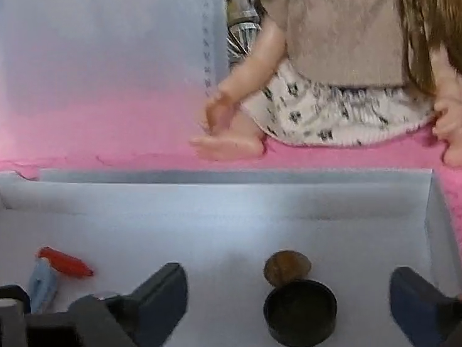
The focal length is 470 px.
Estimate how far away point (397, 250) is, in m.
0.245
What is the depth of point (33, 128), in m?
0.361
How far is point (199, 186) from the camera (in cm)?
27.1
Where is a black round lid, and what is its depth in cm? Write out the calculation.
Location: (299, 310)
Edge pixels: (269, 327), (336, 300)
Size in pixels = √((336 − 269)² + (327 − 300)²) = 72 px
Physical size ≈ 3.3 cm
Distance = focal length × physical size ÷ size in pixels = 470 × 3.3 ÷ 72 = 21.5 cm
